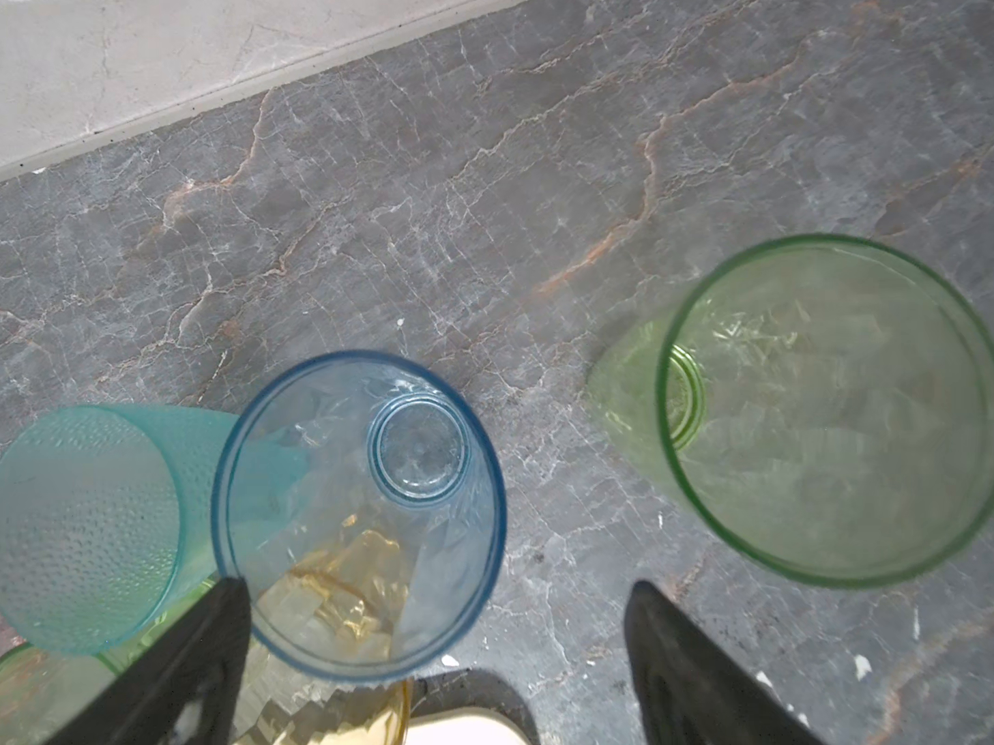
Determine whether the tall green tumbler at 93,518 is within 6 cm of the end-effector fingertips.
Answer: No
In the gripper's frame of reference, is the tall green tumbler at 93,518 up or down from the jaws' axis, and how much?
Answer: Down 3.8 cm
